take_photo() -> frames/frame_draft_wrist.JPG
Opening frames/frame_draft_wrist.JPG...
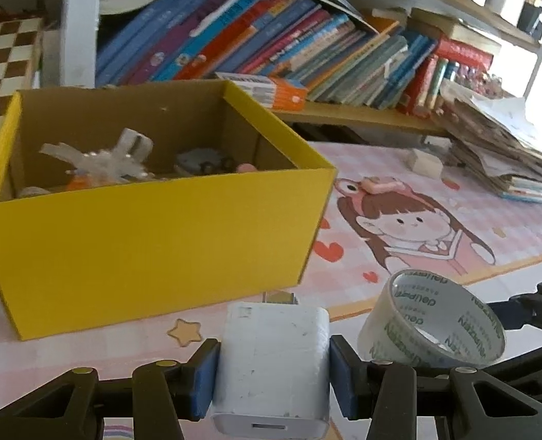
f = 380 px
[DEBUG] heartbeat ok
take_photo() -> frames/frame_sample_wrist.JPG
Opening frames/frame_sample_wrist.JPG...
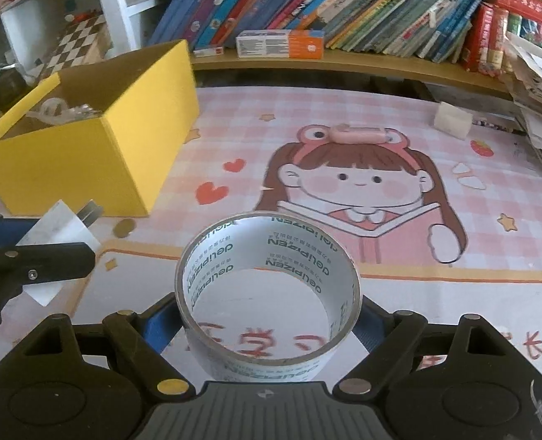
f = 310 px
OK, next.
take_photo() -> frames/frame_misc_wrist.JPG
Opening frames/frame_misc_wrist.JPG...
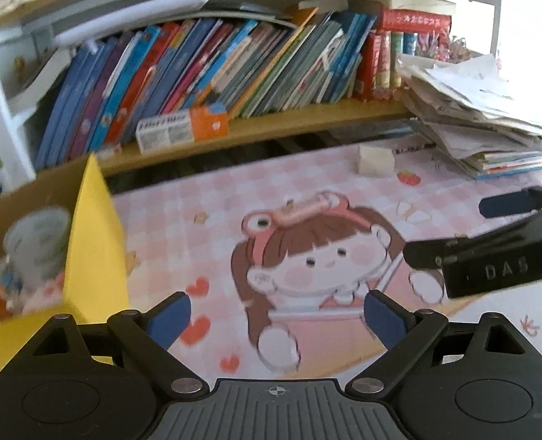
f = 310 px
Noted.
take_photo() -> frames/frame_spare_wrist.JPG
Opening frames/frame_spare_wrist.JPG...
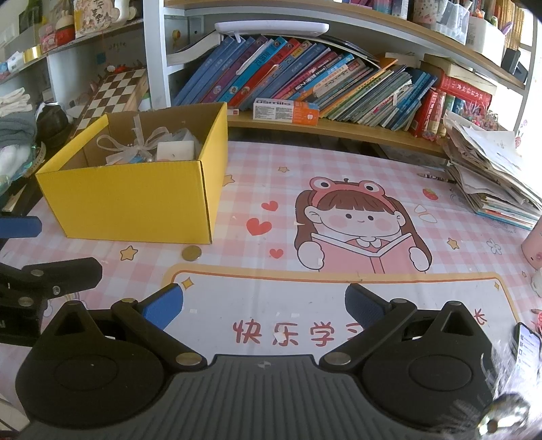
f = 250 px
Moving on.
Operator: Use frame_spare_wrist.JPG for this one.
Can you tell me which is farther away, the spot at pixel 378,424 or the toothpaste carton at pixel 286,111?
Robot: the toothpaste carton at pixel 286,111
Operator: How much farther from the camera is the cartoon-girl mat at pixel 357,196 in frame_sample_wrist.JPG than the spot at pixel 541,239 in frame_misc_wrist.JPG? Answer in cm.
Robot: 20.8 cm
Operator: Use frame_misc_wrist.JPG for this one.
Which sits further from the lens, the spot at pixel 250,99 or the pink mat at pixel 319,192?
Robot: the spot at pixel 250,99
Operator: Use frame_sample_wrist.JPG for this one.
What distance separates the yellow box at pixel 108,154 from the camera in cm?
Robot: 23.7 cm
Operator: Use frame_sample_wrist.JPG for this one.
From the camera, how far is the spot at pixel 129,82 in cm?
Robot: 38.9 cm
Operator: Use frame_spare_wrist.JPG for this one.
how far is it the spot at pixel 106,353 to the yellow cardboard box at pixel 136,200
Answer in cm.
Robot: 24.1 cm
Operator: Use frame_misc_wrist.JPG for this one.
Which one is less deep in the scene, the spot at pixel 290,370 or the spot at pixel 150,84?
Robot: the spot at pixel 290,370
